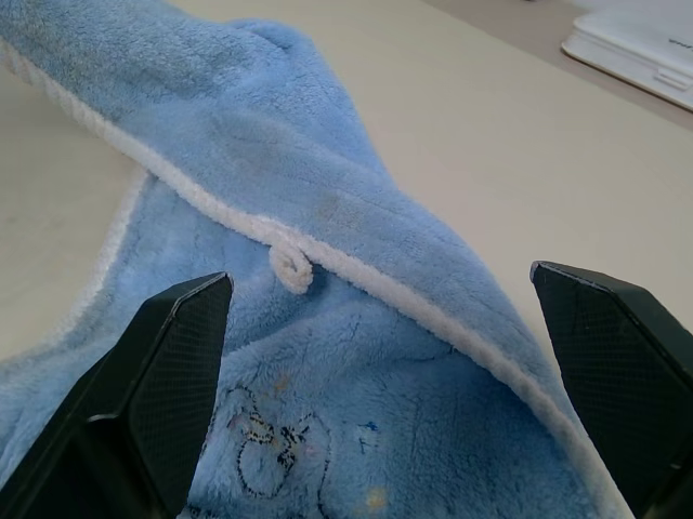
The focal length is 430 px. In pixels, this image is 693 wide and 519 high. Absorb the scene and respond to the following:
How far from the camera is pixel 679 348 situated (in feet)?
0.21

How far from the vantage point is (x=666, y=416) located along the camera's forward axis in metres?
0.06

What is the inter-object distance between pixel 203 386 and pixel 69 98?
6.33 inches

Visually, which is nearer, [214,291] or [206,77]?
[214,291]

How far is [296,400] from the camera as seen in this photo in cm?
10.9

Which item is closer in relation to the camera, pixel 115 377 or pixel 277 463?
pixel 115 377

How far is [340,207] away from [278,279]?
35 millimetres

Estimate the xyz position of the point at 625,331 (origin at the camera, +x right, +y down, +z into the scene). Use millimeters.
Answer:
(48, 12, 71)

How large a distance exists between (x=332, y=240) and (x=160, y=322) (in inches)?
2.88

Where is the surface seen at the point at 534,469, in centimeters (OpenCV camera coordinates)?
(4.6, 5.1, 10.1)

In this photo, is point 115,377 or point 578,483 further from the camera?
point 578,483

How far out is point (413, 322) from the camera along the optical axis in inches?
4.66

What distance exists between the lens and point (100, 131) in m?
0.18

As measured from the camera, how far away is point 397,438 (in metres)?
0.11

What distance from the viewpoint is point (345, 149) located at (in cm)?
18.3

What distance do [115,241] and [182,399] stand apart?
0.11 metres

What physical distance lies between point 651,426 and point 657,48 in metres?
0.41

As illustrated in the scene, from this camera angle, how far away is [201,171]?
16.3cm

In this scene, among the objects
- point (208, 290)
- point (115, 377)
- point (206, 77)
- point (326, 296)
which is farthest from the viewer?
point (206, 77)

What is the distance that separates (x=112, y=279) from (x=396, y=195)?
10.0 cm

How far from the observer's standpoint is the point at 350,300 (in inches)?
4.98

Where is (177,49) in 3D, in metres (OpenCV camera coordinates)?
(-0.069, -0.089, 0.178)

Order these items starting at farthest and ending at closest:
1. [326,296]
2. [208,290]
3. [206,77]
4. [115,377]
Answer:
[206,77] > [326,296] > [208,290] > [115,377]
